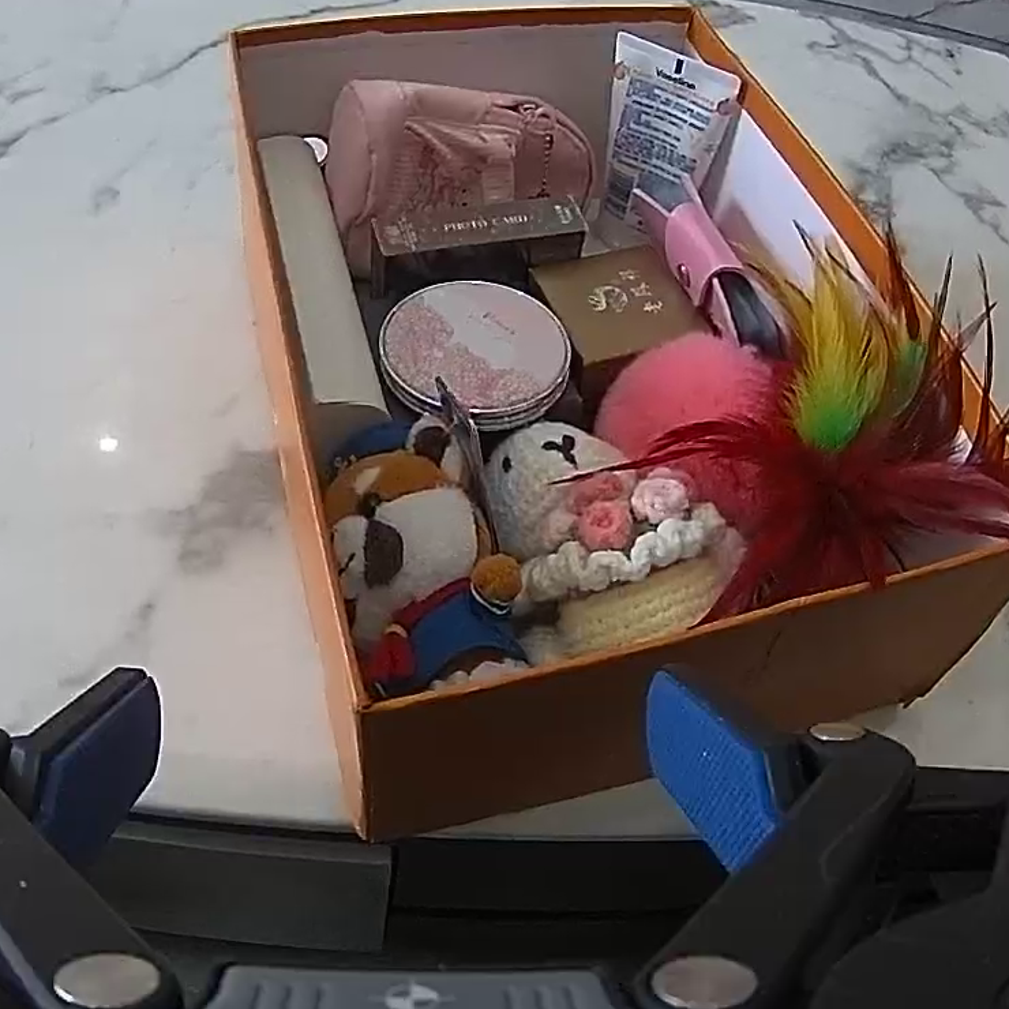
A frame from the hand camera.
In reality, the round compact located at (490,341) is 6.9 centimetres wide.
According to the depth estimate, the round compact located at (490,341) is 36.9 centimetres from the camera.
